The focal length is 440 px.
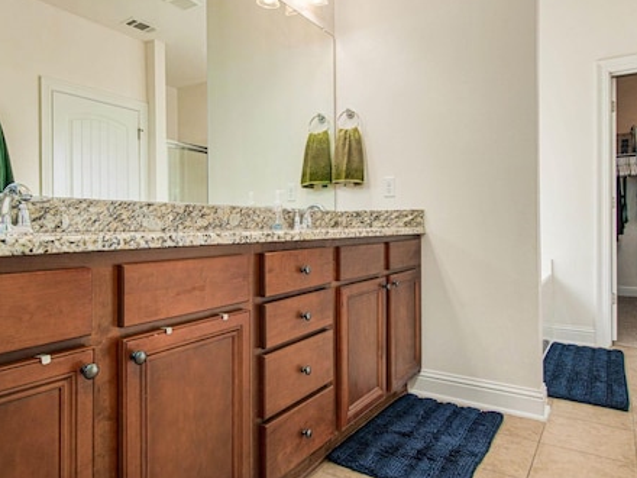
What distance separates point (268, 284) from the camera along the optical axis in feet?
4.19

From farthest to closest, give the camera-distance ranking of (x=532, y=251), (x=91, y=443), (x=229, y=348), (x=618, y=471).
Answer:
1. (x=532, y=251)
2. (x=618, y=471)
3. (x=229, y=348)
4. (x=91, y=443)

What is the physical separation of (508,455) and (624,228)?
470 centimetres

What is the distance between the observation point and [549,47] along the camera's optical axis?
10.8 feet

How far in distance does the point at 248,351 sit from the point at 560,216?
2891mm

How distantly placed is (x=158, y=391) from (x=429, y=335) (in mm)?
1592

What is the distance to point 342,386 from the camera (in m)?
1.61

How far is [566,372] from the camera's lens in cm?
259

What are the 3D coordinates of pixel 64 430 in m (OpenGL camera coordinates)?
(-0.46, -0.35, -0.82)

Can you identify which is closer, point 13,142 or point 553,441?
point 13,142

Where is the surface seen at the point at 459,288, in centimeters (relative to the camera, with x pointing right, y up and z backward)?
(70, -24, -218)

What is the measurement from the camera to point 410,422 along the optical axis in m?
1.94

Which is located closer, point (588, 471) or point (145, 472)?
point (145, 472)

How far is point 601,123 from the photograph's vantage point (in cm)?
306

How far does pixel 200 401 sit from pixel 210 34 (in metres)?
1.46

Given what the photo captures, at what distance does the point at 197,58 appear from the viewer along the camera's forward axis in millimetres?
1754

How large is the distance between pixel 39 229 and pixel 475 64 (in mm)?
1928

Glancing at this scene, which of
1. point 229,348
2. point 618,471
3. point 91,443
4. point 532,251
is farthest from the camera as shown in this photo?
point 532,251

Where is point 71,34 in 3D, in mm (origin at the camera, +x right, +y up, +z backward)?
(-743, 618, -1335)

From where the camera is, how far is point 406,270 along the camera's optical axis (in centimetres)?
211

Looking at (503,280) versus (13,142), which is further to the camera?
(503,280)

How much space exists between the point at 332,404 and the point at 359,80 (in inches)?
66.9

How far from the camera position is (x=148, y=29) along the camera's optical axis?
1565mm
